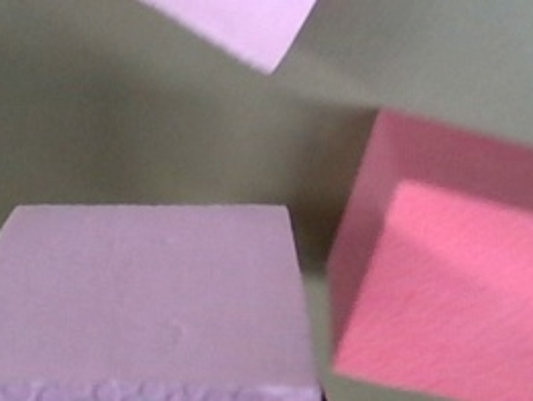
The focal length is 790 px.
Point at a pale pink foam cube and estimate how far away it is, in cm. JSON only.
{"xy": [119, 387], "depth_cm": 11.0}
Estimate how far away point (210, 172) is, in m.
0.26
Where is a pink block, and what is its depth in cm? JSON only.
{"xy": [481, 261], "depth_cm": 19.6}
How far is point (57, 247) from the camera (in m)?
0.15
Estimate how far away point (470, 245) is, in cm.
19.5
